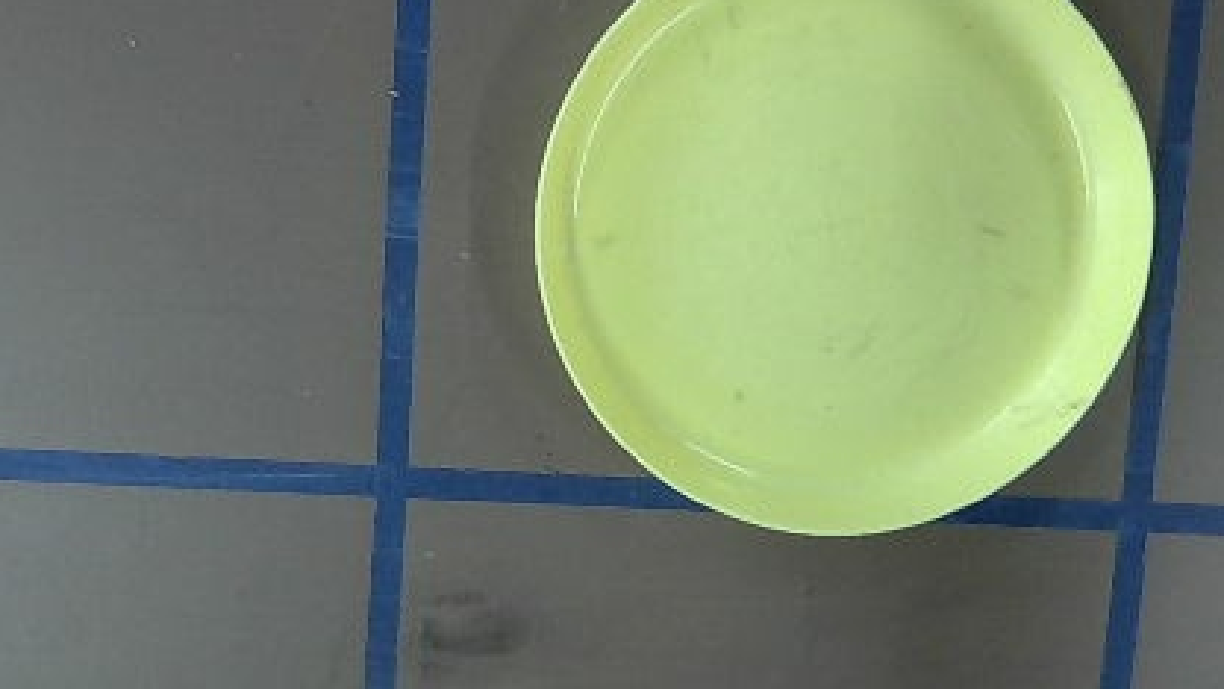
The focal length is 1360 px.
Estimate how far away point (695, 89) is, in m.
0.412
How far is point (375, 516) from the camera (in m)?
0.428
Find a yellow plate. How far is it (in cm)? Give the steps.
Position in the image: (842, 225)
Opposite edges: (623, 446), (1068, 1)
Apparent size = sqrt((1068 - 623)^2 + (446 - 1)^2) = 629 px
True size ≈ 18.7 cm
Distance from the camera = focal length * true size / apparent size = 1360 * 18.7 / 629 = 40.4 cm
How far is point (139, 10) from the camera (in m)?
0.408
